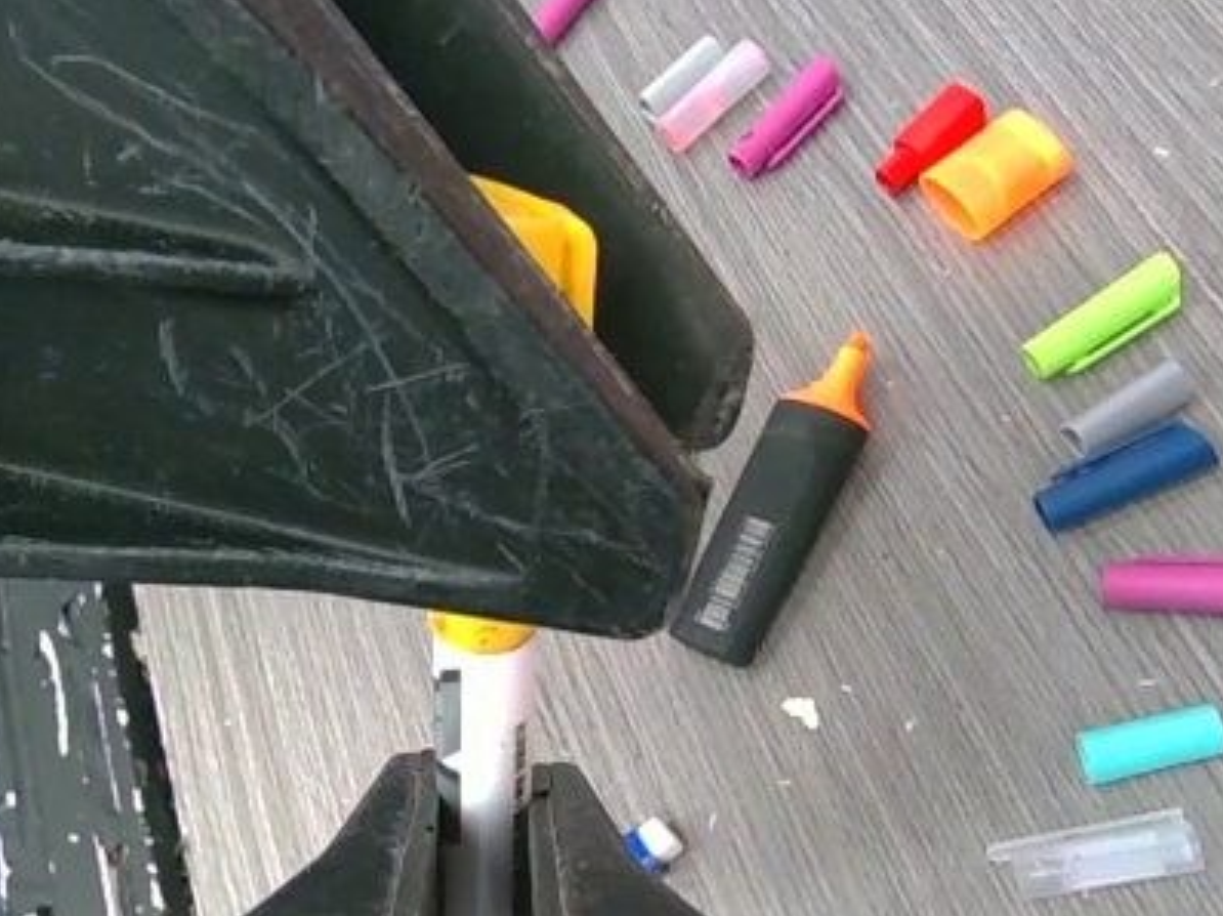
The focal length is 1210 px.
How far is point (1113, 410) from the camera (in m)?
0.30
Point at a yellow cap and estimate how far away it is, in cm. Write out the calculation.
Pixel: (1015, 158)
Edges: (972, 141), (1022, 207)
Apparent size = √((1022 − 972)² + (207 − 141)²) = 83 px
True size ≈ 2.4 cm
Distance from the camera = focal length × true size ÷ apparent size = 1210 × 2.4 ÷ 83 = 35.0 cm
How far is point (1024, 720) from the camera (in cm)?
29.6
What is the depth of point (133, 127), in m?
0.08
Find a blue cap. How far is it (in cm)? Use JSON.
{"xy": [1172, 450], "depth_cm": 29.3}
